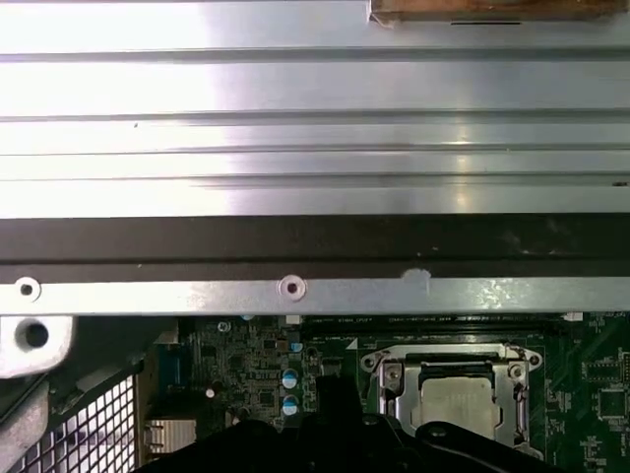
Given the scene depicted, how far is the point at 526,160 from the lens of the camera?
0.833ft

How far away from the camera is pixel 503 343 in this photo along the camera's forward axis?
8.61 inches

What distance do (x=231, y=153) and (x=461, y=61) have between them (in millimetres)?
157

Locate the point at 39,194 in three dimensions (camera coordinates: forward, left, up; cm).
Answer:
(24.5, 17.3, 2.9)

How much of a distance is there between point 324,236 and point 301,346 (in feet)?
0.519

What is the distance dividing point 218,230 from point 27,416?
6.5 cm

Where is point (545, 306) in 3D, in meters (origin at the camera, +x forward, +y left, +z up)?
(0.072, -0.043, -0.012)

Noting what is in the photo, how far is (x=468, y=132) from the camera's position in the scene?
252mm

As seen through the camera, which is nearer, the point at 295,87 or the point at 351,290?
the point at 351,290

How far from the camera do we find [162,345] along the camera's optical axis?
0.214 metres

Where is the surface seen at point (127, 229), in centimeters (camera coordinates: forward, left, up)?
(7.1, 3.4, 0.2)

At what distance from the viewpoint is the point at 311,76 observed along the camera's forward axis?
246 mm

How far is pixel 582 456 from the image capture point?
8.66 inches

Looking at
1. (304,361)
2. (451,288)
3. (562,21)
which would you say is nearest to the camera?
(451,288)

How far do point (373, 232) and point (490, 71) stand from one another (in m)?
0.229

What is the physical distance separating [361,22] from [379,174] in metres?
0.096

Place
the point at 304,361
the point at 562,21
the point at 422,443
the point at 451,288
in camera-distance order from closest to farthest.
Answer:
the point at 451,288, the point at 422,443, the point at 304,361, the point at 562,21

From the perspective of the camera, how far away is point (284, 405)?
212 mm

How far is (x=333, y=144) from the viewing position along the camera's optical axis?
0.252 meters

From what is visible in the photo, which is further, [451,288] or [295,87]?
[295,87]

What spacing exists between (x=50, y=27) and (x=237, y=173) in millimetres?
150

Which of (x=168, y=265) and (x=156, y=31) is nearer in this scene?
(x=168, y=265)

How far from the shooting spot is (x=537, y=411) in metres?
0.220
